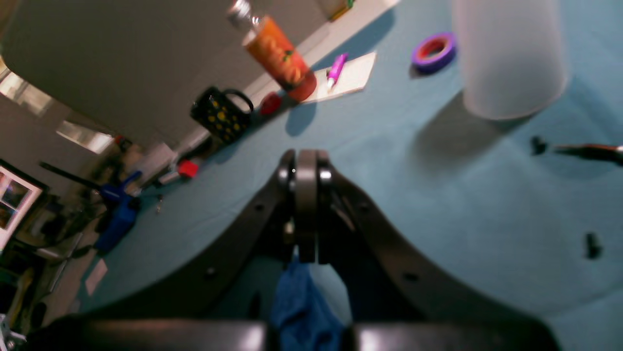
Prompt: Who is nearer to the camera, the point at (x=445, y=99) or the point at (x=2, y=182)?
[A] the point at (x=2, y=182)
[B] the point at (x=445, y=99)
Response: B

Prompt: Work out how far the point at (x=498, y=228) is from the point at (x=395, y=175).
[A] 22.7 centimeters
[B] 10.4 centimeters
Response: B

Prompt: what is distance of the point at (x=395, y=175) to the camera
[A] 61.2 centimeters
[B] 281.8 centimeters
[C] 28.5 centimeters
[D] 131.3 centimeters
Response: C

Prompt: What's farther from the viewpoint: the point at (x=162, y=168) or the point at (x=124, y=158)?
[A] the point at (x=162, y=168)
[B] the point at (x=124, y=158)
Response: B

Prompt: In this picture, how far from the camera is the point at (x=331, y=194)?
[A] 15.0 centimeters
[B] 9.2 centimeters
[C] 5.6 centimeters
Response: B

Prompt: Work out how far the point at (x=498, y=228) is from the camera's viewpoint.
[A] 20.9 centimeters
[B] 32.6 centimeters
Response: A

